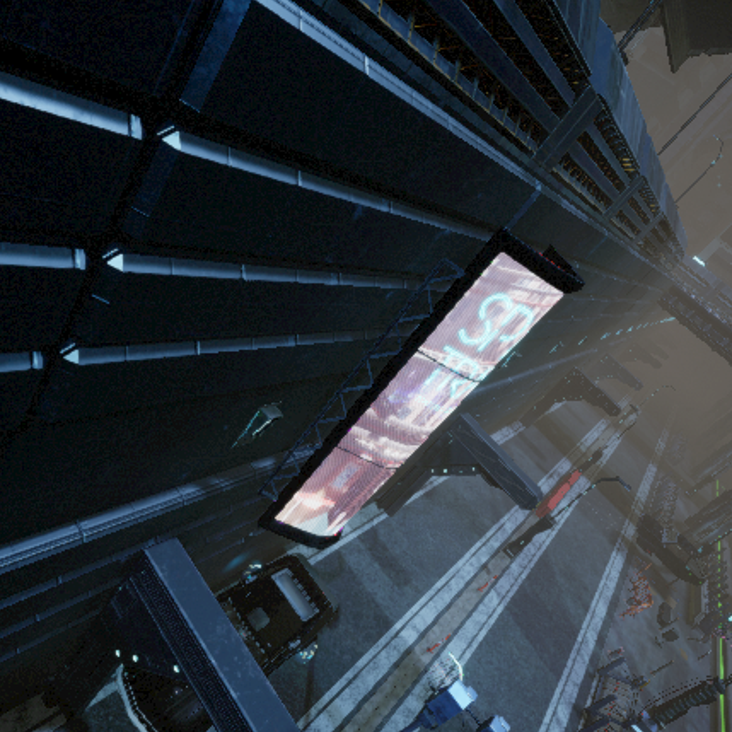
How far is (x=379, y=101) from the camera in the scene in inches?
167

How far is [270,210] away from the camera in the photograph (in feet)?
14.2

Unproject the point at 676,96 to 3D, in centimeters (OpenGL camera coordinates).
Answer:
(3201, 2786, -5750)

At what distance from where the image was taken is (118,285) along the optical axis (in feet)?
12.6

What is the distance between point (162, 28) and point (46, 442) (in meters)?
3.78

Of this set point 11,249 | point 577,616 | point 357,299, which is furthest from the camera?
point 577,616

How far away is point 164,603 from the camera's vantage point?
7.78m

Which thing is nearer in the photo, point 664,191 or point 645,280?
point 664,191

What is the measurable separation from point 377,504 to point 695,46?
59.5ft

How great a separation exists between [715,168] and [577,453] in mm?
65272

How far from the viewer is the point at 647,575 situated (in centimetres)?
2965

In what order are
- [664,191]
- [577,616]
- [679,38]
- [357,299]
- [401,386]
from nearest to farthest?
[357,299]
[401,386]
[679,38]
[664,191]
[577,616]

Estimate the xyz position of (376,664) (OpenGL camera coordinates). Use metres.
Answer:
(0.25, -8.23, -15.03)

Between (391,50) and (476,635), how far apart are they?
18.3 m

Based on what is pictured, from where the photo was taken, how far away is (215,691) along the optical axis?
7.35 meters

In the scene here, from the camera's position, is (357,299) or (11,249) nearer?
(11,249)

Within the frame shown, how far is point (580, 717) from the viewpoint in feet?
60.3

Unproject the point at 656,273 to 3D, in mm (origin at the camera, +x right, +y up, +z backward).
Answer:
(13220, 4198, -25380)

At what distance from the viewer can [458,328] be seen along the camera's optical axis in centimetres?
1051

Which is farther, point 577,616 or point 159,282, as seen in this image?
point 577,616

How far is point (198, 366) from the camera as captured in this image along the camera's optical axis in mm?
5295

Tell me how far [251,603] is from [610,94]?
38.4ft

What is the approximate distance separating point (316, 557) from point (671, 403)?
71121 millimetres
